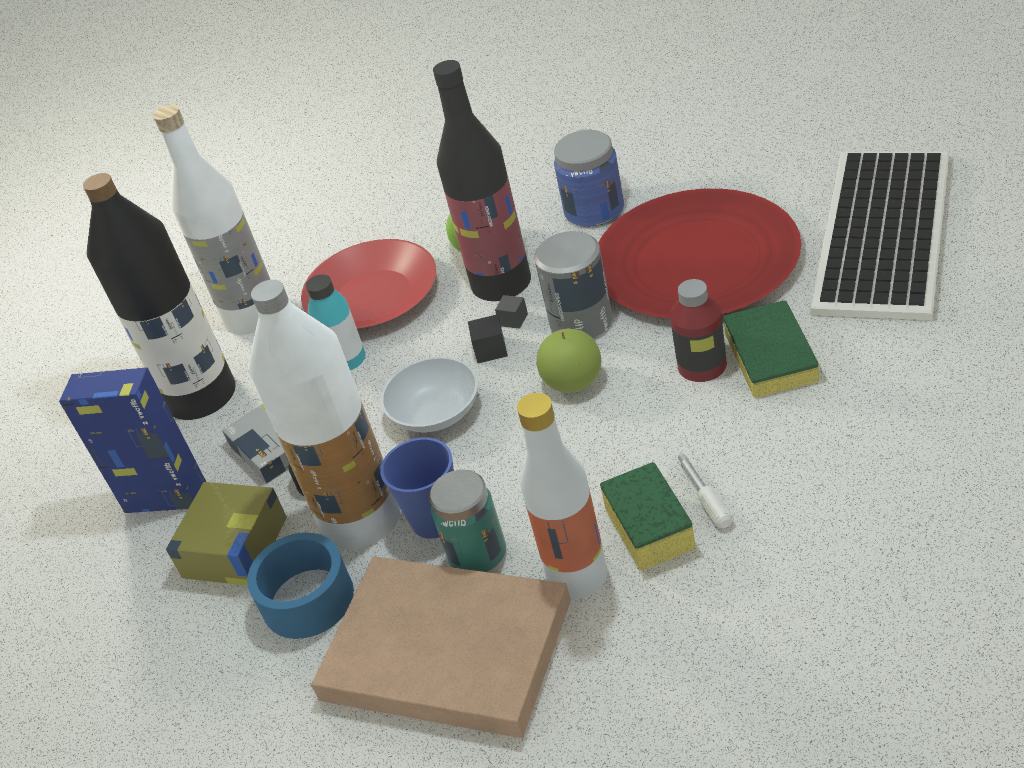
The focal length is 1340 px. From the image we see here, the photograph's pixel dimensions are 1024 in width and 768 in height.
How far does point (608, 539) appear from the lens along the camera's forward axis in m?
1.317

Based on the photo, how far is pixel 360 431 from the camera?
4.245 feet

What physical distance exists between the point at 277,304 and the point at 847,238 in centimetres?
71.0

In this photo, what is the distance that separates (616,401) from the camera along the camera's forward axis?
145.5 cm

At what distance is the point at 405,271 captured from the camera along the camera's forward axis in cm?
168.9

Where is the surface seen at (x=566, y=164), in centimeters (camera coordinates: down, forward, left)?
(-26.8, 163.3, -6.7)

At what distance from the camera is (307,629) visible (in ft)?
4.241

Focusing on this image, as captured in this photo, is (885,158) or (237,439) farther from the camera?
(885,158)

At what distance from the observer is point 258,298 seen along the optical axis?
3.904 ft

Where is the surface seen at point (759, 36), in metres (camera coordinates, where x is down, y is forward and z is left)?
(-0.506, 1.947, -0.361)

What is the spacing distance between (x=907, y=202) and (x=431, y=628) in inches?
30.53

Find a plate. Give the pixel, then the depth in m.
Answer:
(699, 246), 1.615 m

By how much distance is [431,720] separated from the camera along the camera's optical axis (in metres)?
1.201

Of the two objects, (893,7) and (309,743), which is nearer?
(309,743)

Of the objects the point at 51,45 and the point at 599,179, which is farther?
the point at 51,45

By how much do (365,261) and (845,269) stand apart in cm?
60.0

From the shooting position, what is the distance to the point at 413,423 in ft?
4.873

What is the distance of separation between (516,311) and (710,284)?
0.750 feet
